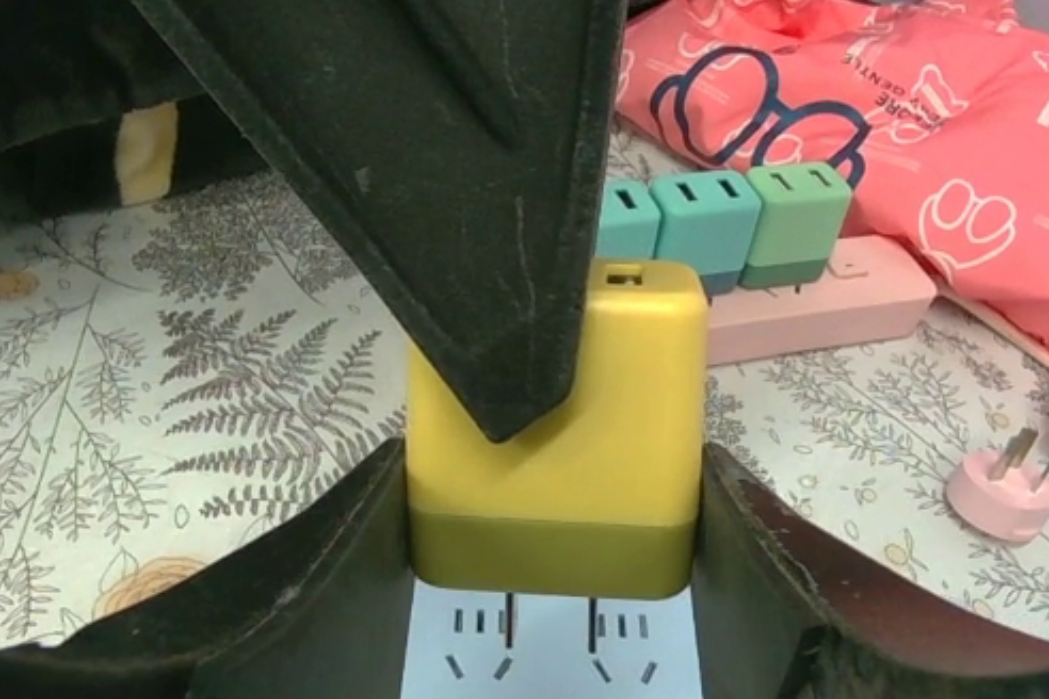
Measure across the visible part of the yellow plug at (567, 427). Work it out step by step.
Real size ≈ 3.9 cm
Edge pixels: (408, 423), (702, 432)
Size in the image = √((702 - 408)² + (432 - 423)²) = 294 px
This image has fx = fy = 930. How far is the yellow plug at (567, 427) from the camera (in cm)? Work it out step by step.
Distance from the camera = focal length × real size / size in the image = 930 × 3.9 / 294 = 12.3 cm
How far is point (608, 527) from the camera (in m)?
0.12
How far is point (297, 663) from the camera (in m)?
0.08
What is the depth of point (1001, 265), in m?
0.40
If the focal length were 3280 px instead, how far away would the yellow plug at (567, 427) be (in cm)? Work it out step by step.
Distance from the camera = focal length × real size / size in the image = 3280 × 3.9 / 294 = 43.5 cm
